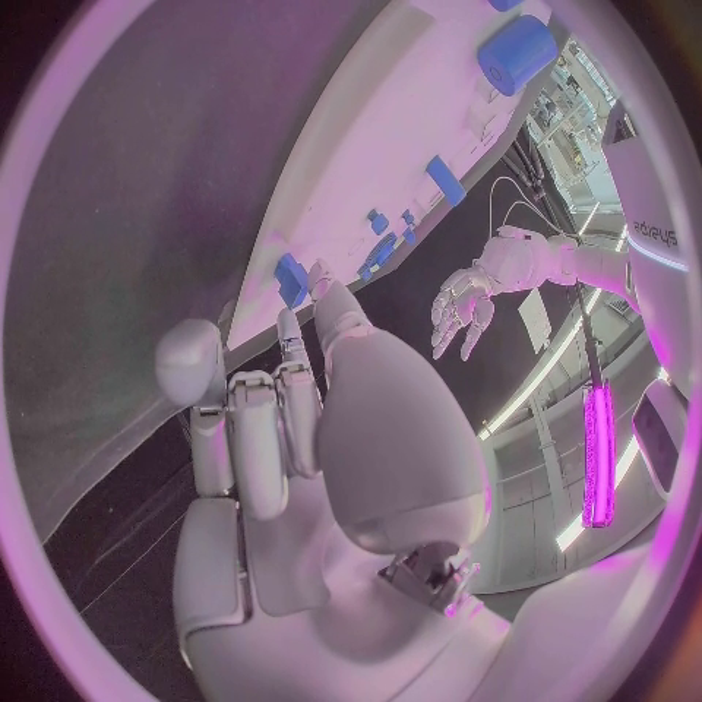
* **distance from camera to the point at (242, 300):** 5 in
* **distance from camera to the point at (202, 233):** 3 in
* **distance from camera to the point at (454, 380):** 41 in
* **distance from camera to the point at (511, 388):** 39 in
* **distance from camera to the point at (180, 461):** 18 in
* **distance from camera to the point at (499, 515):** 67 in
